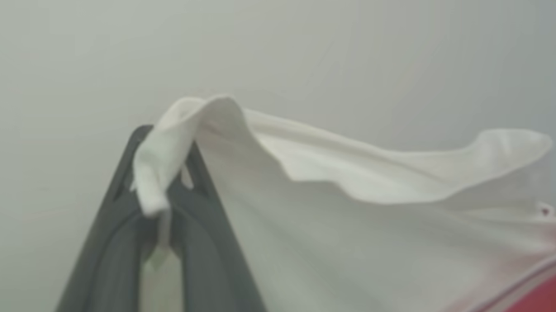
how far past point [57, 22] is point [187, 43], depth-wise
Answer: 0.062 meters
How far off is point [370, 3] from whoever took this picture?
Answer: 0.517 meters
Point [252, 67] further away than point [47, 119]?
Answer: Yes
